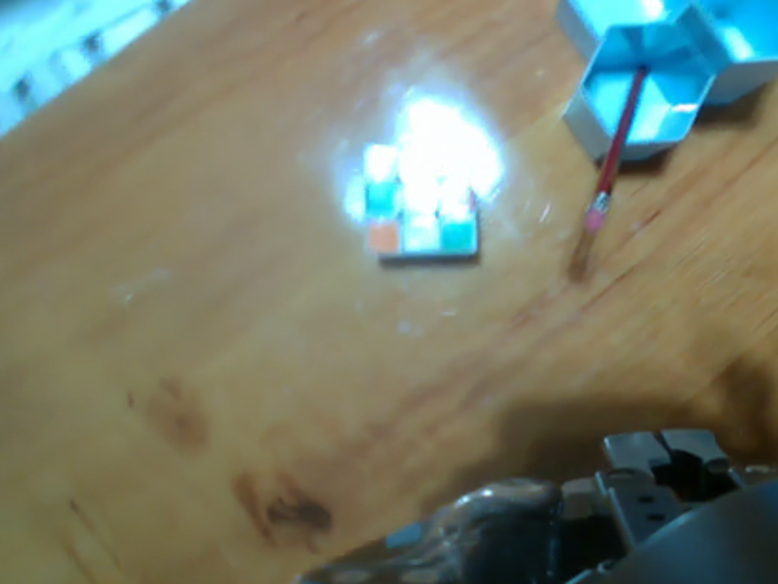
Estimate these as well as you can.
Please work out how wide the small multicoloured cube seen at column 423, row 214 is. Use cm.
5.3 cm

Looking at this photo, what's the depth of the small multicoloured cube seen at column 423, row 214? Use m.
0.423 m

